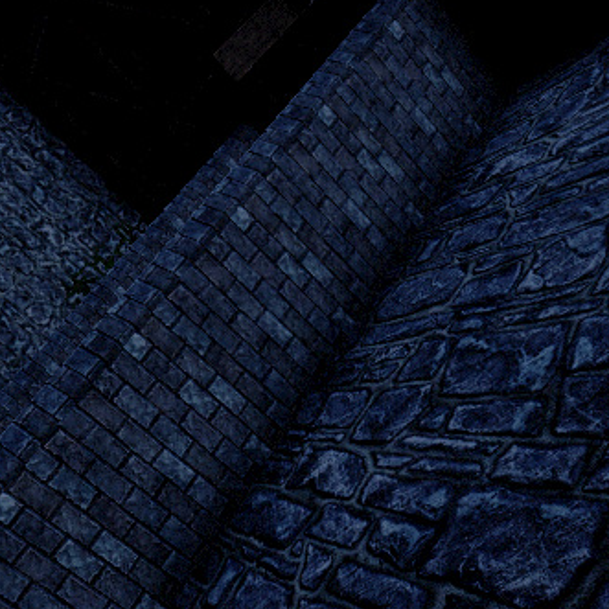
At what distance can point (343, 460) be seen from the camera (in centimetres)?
424

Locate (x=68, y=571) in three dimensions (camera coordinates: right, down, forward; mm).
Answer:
(-1717, 1939, 4032)

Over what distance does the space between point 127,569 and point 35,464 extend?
107 cm

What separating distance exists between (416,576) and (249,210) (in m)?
3.35

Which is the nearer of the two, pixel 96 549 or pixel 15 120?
pixel 96 549

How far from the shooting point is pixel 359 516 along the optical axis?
3688 mm

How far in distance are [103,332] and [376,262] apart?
9.17ft

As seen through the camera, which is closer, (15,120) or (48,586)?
(48,586)

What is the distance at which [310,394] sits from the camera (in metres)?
5.35

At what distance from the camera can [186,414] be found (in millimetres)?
4695

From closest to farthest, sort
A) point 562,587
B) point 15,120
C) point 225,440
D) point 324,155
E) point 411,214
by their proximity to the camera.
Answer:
point 562,587, point 225,440, point 324,155, point 411,214, point 15,120

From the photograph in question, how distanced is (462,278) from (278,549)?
101 inches

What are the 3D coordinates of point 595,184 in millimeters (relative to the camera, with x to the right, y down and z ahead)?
(2080, -859, 4598)

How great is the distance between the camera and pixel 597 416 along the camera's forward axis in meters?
3.04

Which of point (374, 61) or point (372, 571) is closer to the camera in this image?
point (372, 571)

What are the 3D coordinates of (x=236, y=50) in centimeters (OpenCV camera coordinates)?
(-77, -274, 644)

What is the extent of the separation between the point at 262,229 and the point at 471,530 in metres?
3.19

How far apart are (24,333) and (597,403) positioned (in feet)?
43.0

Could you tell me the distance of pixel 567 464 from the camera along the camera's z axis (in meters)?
2.95

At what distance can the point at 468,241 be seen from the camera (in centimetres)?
535

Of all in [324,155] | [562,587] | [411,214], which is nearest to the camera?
[562,587]

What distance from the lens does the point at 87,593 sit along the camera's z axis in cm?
408

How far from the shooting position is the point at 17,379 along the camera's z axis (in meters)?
7.79
